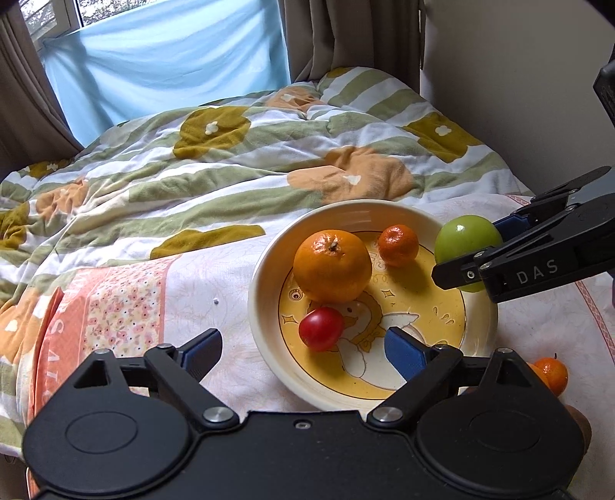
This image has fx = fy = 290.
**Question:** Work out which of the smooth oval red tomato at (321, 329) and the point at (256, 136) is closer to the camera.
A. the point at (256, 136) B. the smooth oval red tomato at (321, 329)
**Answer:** B

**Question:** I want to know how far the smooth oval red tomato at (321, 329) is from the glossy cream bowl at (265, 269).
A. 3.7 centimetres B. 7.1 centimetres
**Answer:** B

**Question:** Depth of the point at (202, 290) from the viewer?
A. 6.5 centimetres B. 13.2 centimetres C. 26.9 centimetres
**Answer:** C

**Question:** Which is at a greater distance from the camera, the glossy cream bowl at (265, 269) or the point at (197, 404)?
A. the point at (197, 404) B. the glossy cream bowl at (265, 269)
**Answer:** B

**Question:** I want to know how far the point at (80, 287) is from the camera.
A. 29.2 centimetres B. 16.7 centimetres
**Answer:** A

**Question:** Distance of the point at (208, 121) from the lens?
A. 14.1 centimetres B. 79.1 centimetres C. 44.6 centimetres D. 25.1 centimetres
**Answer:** B

